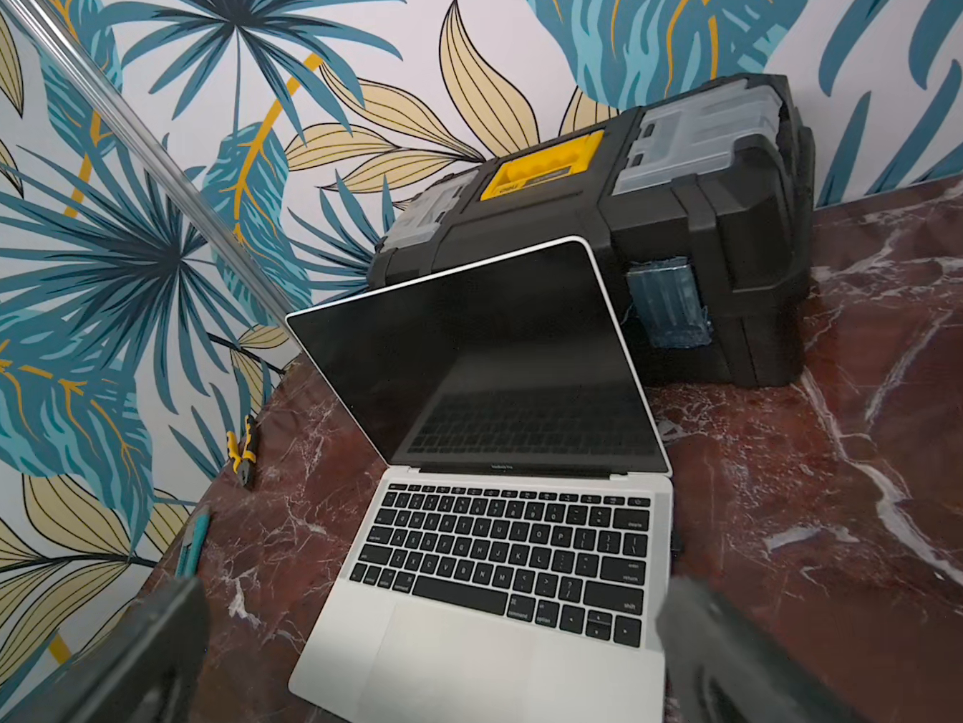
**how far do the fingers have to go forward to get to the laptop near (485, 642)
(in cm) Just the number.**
16

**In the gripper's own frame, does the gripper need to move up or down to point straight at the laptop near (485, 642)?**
down

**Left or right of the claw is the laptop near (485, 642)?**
right

